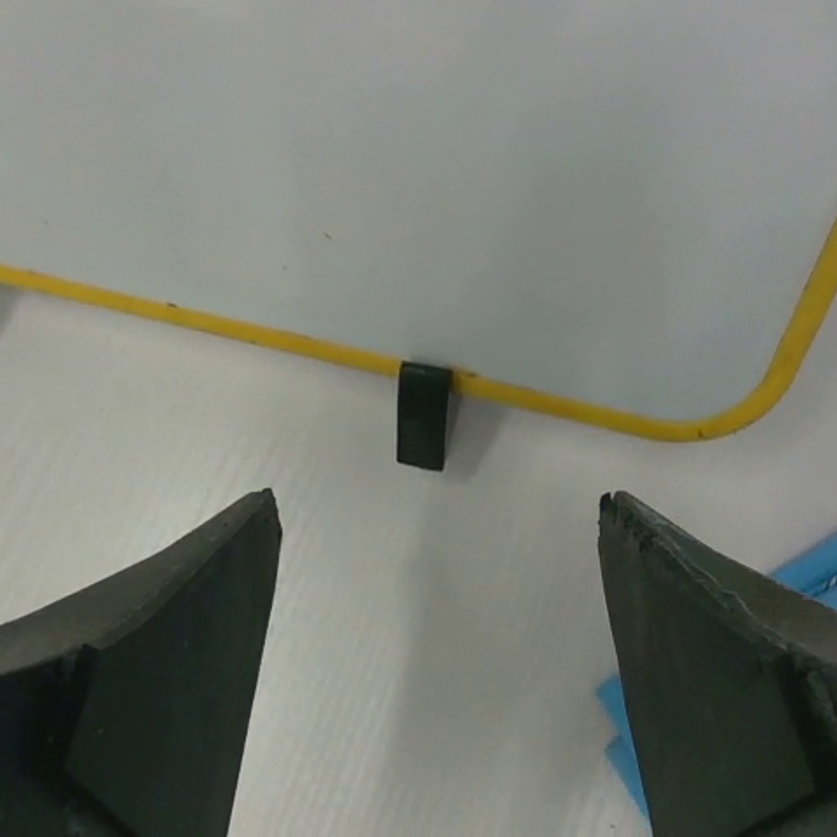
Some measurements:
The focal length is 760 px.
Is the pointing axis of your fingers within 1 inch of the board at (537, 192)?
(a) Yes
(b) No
(b) No

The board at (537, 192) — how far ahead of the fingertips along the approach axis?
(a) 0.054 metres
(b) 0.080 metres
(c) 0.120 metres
(a) 0.054 metres

